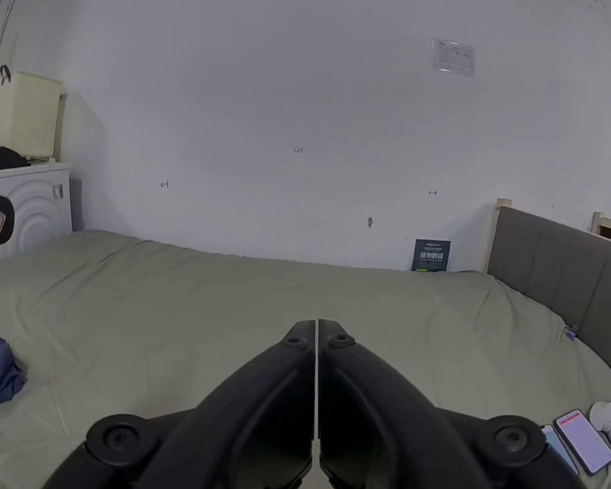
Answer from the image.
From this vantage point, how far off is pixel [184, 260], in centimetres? 105.8
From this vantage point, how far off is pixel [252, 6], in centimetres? 96.9
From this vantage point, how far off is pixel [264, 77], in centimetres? 106.8
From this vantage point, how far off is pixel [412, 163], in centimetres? 112.0
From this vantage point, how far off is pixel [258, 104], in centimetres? 110.4
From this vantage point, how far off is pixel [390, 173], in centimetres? 114.0
